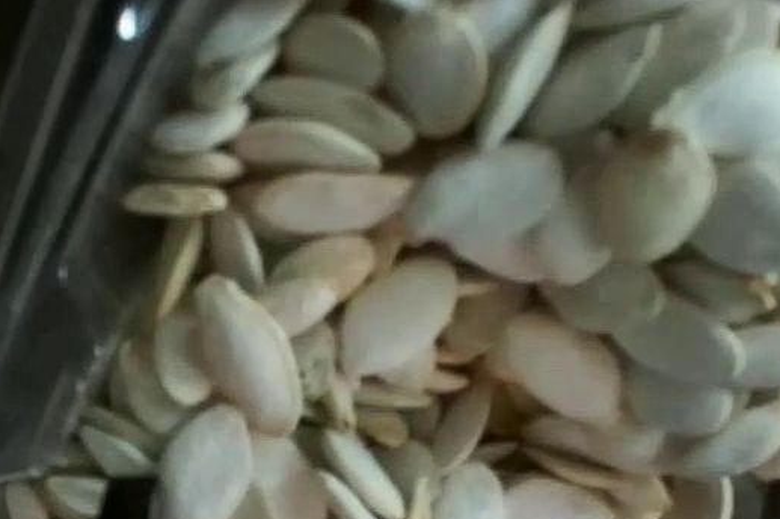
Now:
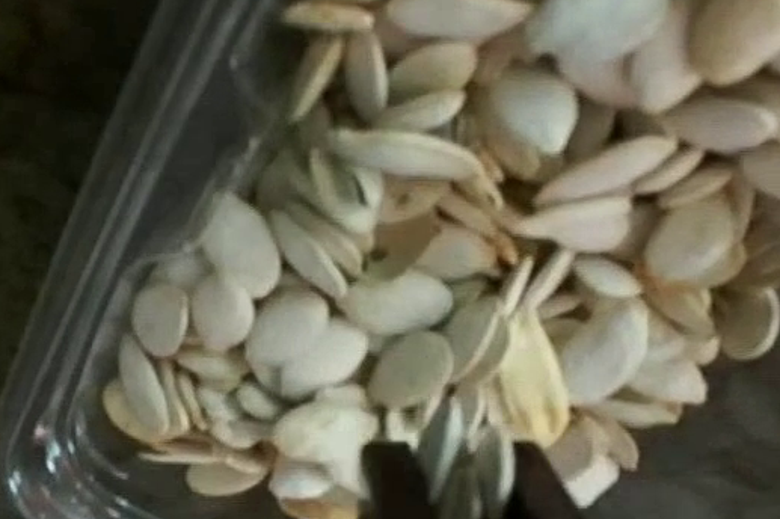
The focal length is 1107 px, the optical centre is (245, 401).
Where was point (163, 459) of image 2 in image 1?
out of view
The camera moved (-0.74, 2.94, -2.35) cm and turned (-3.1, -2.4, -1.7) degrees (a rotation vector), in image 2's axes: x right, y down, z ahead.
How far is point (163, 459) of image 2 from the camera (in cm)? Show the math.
Same point in image 1: out of view, so can't triangulate
Depth by eye: about 22.8 cm
